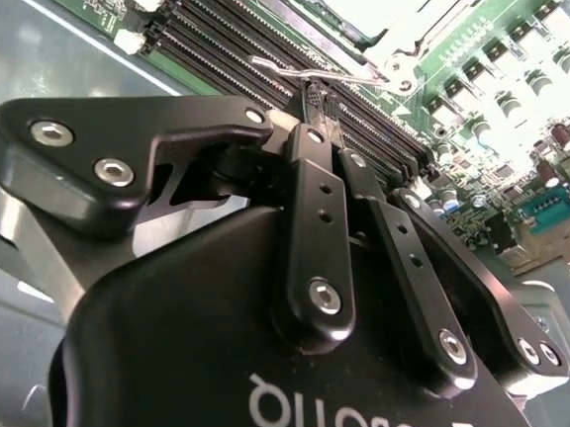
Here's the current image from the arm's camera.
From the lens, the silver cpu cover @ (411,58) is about 16.0cm away.
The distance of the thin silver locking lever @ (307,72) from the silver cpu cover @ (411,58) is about 4.3cm.
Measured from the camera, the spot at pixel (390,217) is 10.8cm away.
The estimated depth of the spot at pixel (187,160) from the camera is 10.1cm.
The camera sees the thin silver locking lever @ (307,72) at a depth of 17.0cm.
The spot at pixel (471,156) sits 19.7cm from the camera.
